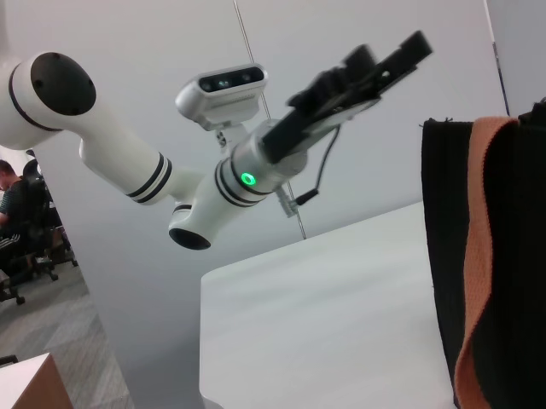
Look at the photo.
If you measured from the camera, would the spot at column 80, row 390 or the spot at column 497, row 272 be closer?
spot at column 497, row 272
Does the camera see the spot at column 92, row 44 from a shorter distance than the seated person? Yes or no? Write n/a for anything that's not in the picture.
Yes
